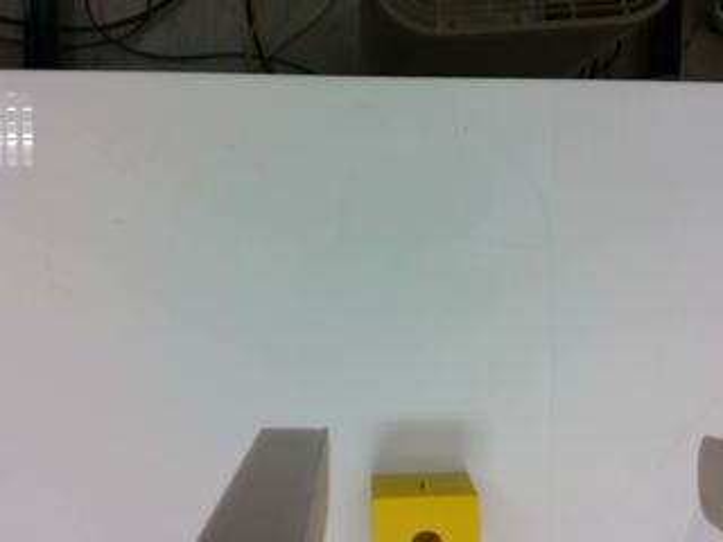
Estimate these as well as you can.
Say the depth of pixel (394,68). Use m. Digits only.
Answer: 1.066
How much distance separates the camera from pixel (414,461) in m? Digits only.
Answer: 0.357
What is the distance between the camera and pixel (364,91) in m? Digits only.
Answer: 0.349
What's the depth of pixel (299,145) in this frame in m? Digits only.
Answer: 0.350
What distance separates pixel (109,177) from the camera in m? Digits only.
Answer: 0.350
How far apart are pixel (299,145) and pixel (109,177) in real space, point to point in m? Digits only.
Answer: 0.096
